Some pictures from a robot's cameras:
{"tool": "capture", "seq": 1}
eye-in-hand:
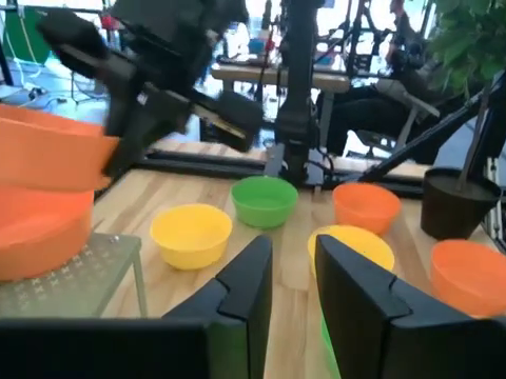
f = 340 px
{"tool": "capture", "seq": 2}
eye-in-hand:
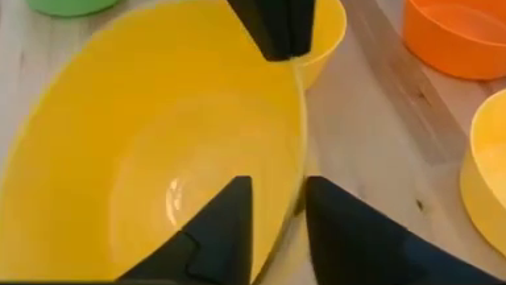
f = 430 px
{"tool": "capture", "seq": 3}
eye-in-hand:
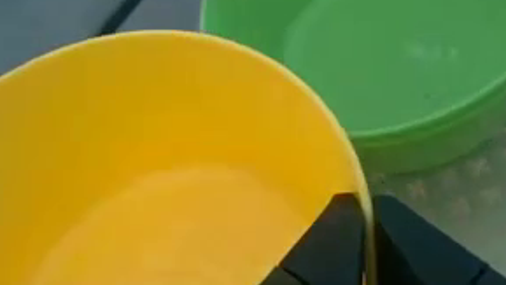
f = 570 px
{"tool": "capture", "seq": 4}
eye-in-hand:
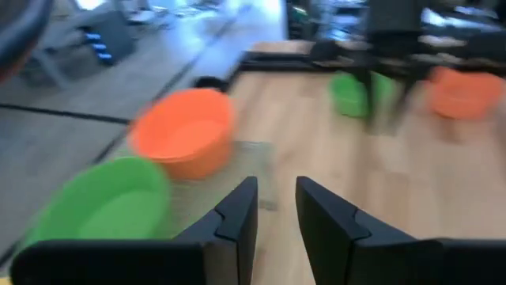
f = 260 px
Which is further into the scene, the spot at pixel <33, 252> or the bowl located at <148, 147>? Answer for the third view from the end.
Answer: the bowl located at <148, 147>
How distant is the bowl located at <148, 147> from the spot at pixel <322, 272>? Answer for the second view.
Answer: 10.0 centimeters
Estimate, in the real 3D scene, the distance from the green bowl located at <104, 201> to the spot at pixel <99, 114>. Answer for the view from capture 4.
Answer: 260.3 centimeters
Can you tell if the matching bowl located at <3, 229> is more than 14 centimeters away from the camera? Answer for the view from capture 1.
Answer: yes
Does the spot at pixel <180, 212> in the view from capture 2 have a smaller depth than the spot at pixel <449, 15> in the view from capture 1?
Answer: yes
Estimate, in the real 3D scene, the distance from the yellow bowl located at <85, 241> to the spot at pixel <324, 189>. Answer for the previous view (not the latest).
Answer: 7.2 centimeters
